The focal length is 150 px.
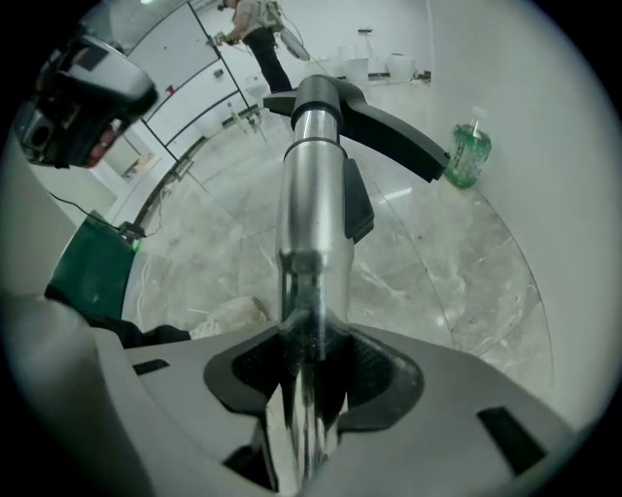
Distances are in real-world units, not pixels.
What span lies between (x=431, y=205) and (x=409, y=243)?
12.9cm

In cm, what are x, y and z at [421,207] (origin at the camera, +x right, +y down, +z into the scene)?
(25.3, -10.0, 29.5)

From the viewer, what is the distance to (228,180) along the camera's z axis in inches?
26.20

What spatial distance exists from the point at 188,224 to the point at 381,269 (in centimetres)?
84.3

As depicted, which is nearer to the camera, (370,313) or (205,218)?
(370,313)

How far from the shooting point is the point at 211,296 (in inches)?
14.02

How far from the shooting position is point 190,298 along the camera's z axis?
14.87 inches

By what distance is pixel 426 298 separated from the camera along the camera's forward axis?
216 mm

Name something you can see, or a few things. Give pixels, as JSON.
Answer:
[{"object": "metal wand", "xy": [313, 195]}, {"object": "black floor nozzle", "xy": [384, 121]}]

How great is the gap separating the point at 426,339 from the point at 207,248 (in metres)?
0.64

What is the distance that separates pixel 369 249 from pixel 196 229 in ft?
2.24

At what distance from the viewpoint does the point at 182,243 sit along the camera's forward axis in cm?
54.1

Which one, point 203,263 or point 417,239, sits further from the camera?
point 203,263

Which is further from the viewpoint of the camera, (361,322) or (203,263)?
(203,263)

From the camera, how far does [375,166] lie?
39.6 centimetres

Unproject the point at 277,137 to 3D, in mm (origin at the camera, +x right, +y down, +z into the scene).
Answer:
(-223, -695, 765)

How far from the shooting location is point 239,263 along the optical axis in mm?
376

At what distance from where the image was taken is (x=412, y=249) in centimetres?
26.1
